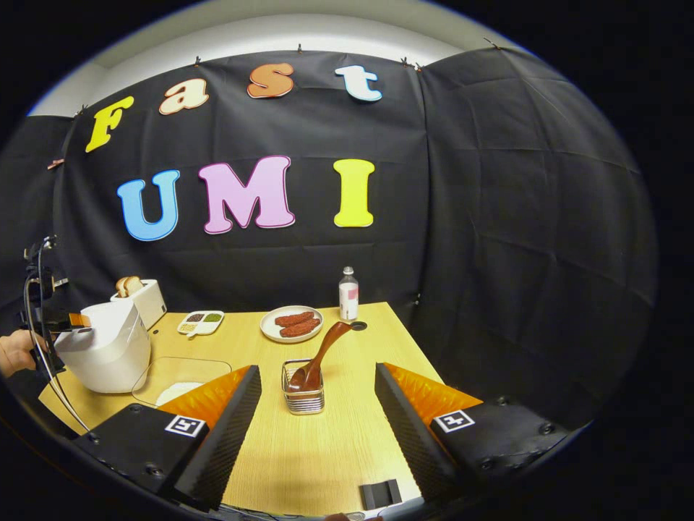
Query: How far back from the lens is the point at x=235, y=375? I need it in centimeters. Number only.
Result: 11.3
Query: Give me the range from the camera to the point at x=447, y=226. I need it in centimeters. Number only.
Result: 88.3
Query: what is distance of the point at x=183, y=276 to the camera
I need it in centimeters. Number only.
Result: 76.9
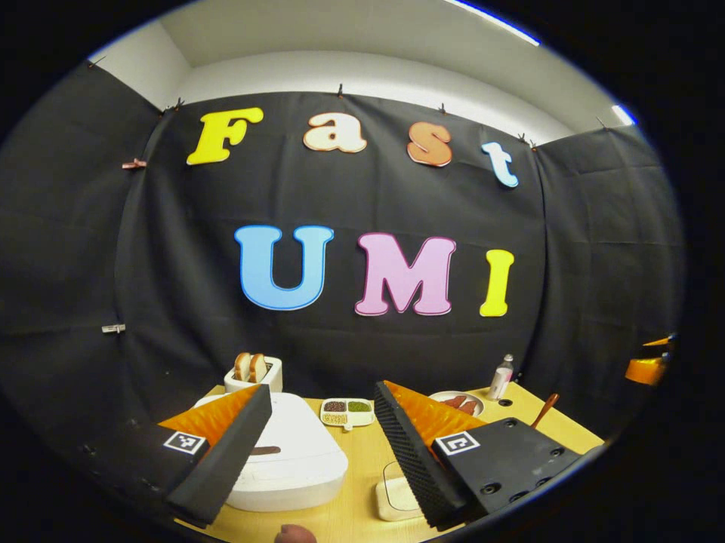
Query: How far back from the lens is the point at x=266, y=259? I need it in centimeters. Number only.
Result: 73.3
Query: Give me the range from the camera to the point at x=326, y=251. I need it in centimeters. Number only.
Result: 77.7
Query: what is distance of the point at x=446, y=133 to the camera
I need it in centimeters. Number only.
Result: 87.7
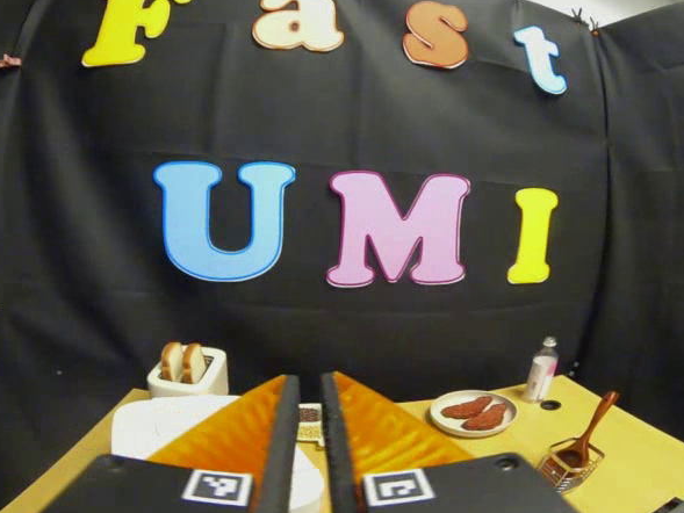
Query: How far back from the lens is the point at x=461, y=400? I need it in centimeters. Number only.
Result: 82.9
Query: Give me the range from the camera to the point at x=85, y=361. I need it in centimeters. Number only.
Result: 75.6
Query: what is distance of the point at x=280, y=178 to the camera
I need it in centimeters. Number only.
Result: 82.7
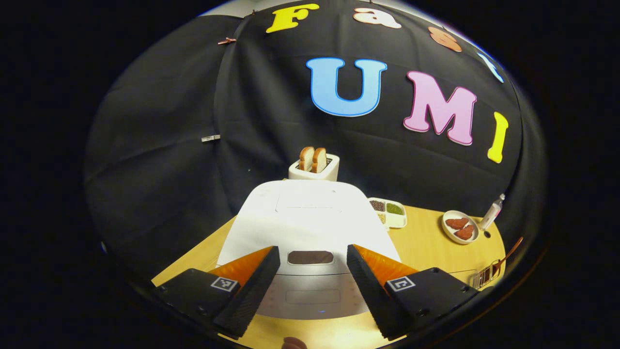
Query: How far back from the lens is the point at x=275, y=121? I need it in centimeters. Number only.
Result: 63.3
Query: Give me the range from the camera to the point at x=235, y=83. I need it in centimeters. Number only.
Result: 58.0
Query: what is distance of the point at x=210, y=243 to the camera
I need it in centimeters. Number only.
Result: 33.8
